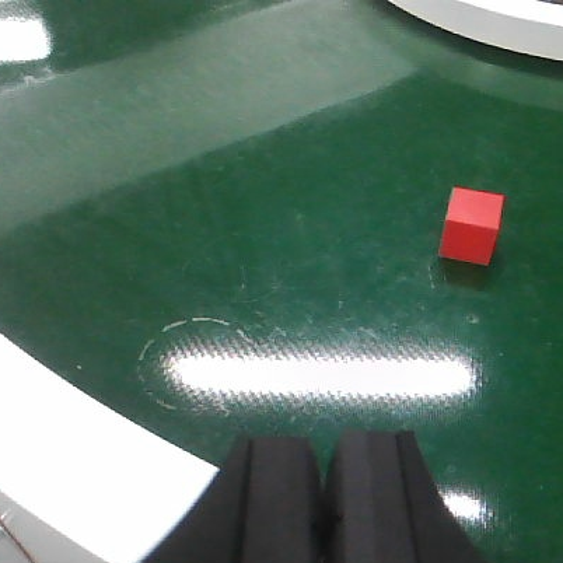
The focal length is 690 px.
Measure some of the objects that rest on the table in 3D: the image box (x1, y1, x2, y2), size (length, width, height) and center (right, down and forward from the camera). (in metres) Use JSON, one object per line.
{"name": "red cube", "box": [438, 186, 506, 266], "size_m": [0.036, 0.035, 0.033], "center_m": [0.127, -0.035, 0.460]}

